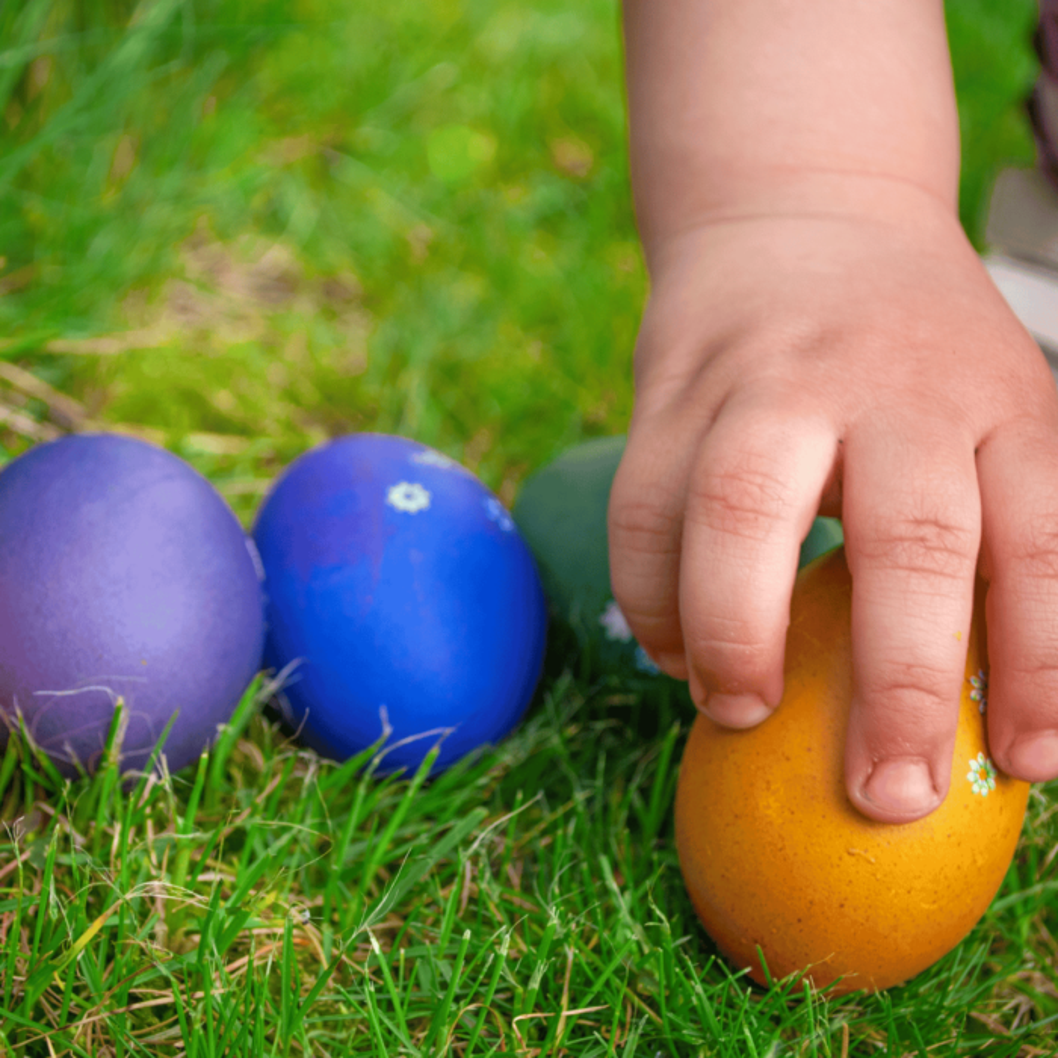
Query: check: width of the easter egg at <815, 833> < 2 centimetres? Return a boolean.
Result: false
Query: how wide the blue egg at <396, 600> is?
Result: 4.2 centimetres or so.
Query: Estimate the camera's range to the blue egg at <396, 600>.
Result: Close to 22.7 centimetres.
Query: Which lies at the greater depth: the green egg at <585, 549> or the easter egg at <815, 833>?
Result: The green egg, I'd say.
